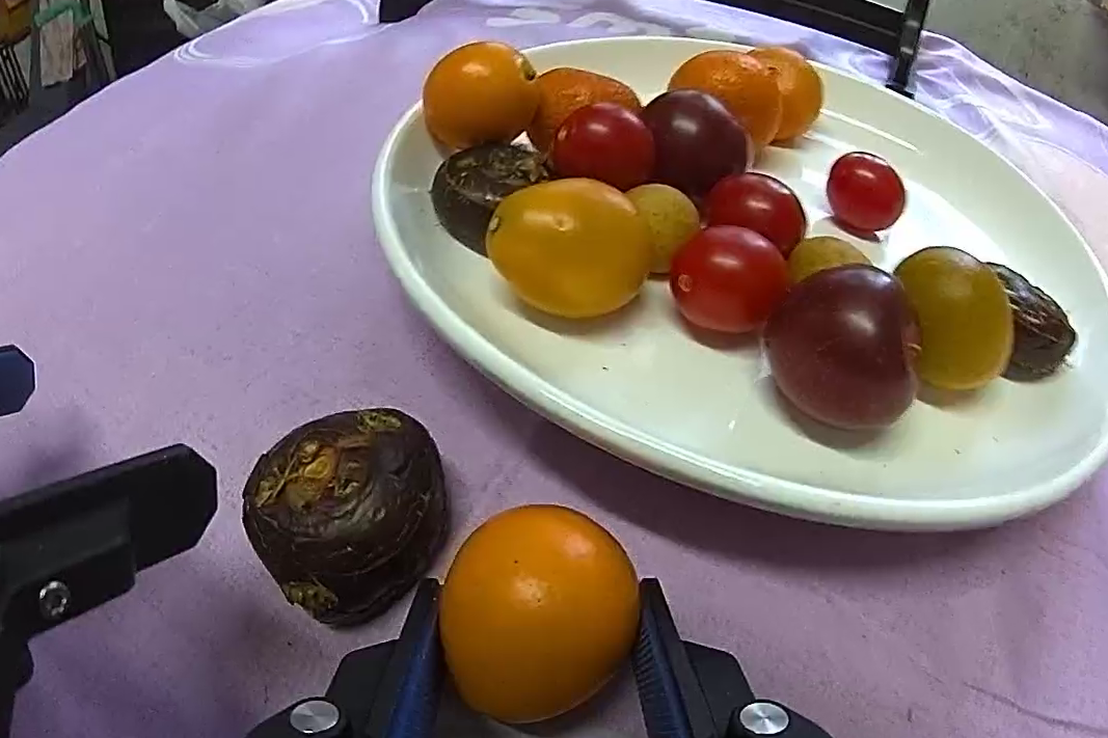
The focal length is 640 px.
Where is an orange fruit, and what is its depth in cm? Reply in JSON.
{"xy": [540, 602], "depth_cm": 10.1}
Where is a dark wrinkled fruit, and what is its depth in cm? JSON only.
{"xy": [344, 504], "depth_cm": 11.9}
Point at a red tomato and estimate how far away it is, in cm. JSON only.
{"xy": [731, 279], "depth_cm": 15.1}
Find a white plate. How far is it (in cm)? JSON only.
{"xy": [691, 410], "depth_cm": 15.3}
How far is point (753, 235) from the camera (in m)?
0.154
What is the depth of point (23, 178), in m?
0.254
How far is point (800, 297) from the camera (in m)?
0.135
